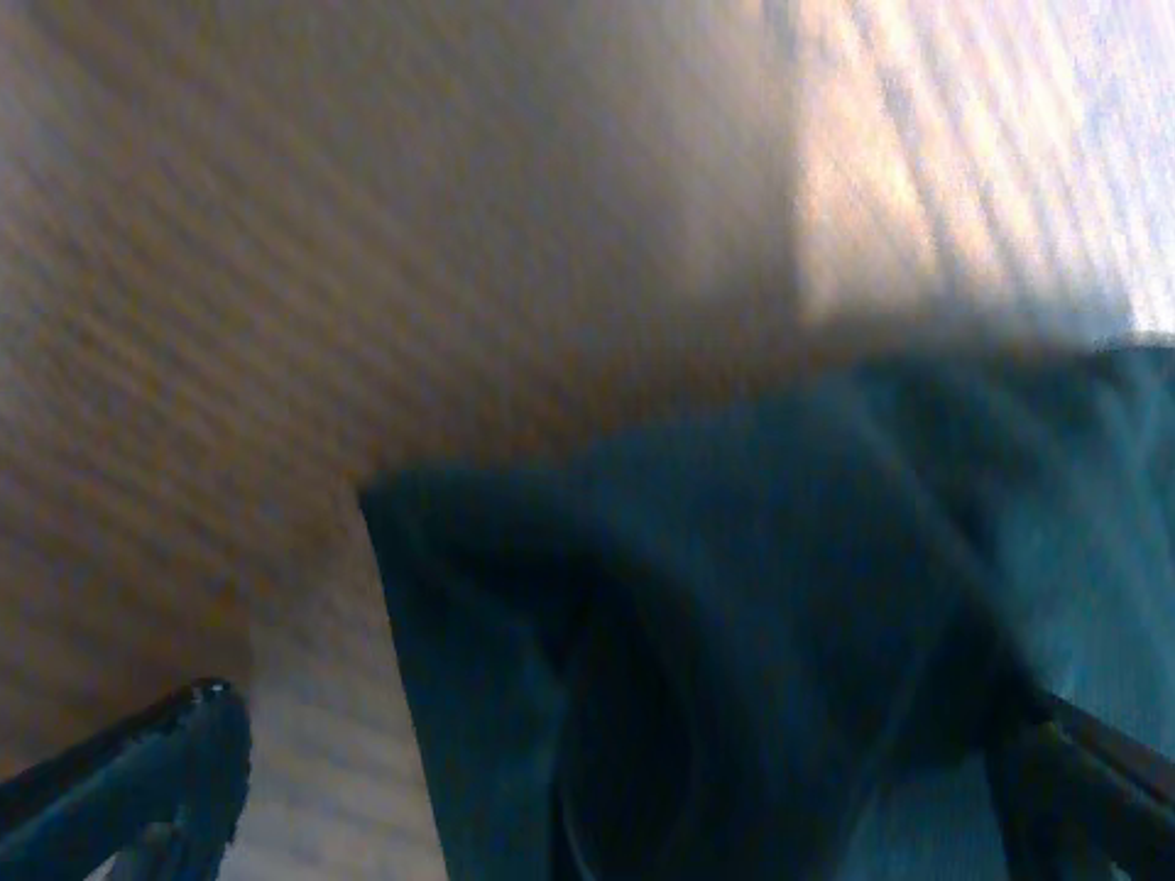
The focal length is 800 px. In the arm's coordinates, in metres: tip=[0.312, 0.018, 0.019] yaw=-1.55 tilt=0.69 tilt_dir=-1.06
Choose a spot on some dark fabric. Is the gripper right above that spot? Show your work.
Dark fabric: pixel (725, 613)
Going straight down, the gripper lands at: (506, 654)
Error right in the picture ~ 0.026 m
Error up in the picture ~ 0.006 m
Picture right, in the arm's axes = (cos(yaw), sin(yaw)) = (cos(-1.55), sin(-1.55)) = (0.021, -1.000)
Picture up, in the arm's axes = (-sin(yaw), cos(yaw)) = (1.000, 0.021)
Move = error right * picture right + error up * picture up = 0.026 * (0.021, -1.000) + 0.006 * (1.000, 0.021) = (0.007, -0.026) m
Goal = tip + move = (0.312, 0.018) + (0.007, -0.026) = (0.319, -0.008) m
Distance to move = sqrt(0.007**2 + (-0.026)**2) = 0.027 m
Lined up (within 0.02 m)? 0.027 >= 0.02, so no
